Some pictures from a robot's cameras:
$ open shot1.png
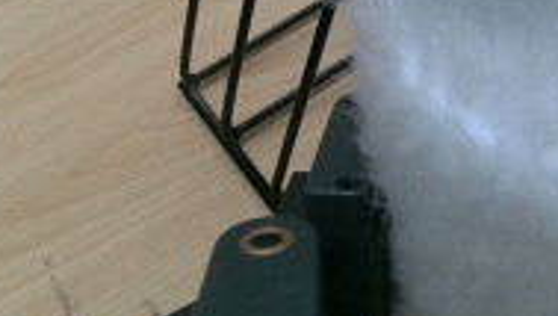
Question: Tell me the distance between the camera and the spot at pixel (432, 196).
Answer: Approx. 7.5 cm.

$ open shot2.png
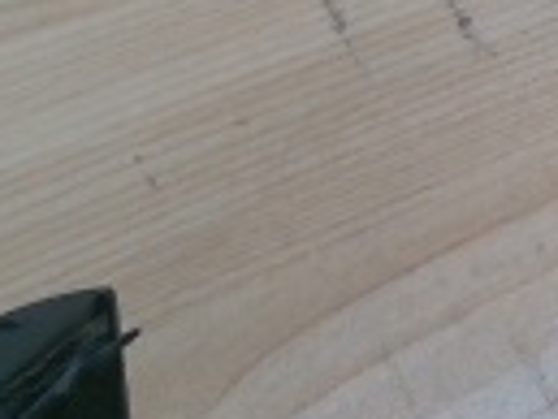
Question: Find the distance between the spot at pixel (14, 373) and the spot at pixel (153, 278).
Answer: Approx. 8.3 cm.

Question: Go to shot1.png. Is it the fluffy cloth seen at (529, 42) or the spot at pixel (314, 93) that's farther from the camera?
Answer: The spot at pixel (314, 93).

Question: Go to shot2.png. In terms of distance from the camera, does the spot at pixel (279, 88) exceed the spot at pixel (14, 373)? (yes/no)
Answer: Yes.

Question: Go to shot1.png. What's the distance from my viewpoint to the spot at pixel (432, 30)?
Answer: Approx. 6.9 cm.

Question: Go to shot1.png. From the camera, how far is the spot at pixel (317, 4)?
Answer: Approx. 25.1 cm.

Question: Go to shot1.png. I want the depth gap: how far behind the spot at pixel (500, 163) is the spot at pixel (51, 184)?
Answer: Approx. 16.9 cm.

